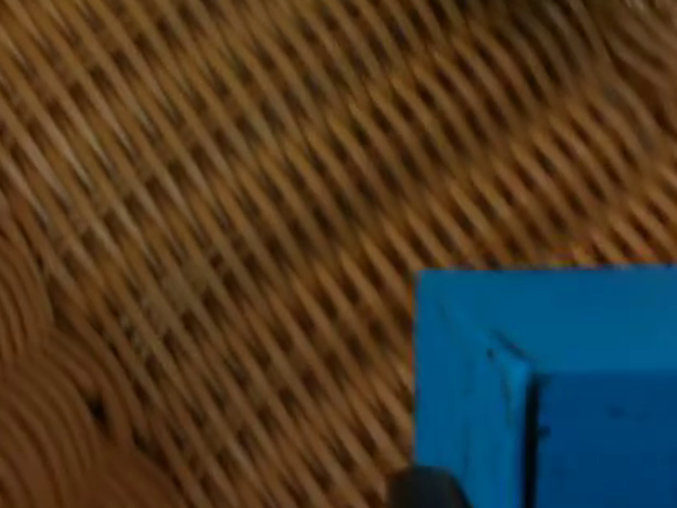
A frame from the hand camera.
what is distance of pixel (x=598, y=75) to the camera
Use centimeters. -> 21.2 cm
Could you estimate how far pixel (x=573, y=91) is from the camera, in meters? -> 0.211 m
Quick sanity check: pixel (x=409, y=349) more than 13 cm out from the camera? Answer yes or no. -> yes
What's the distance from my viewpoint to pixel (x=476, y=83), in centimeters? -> 20.9 cm
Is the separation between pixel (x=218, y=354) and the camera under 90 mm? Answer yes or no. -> no
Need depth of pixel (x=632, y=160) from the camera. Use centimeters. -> 21.1 cm
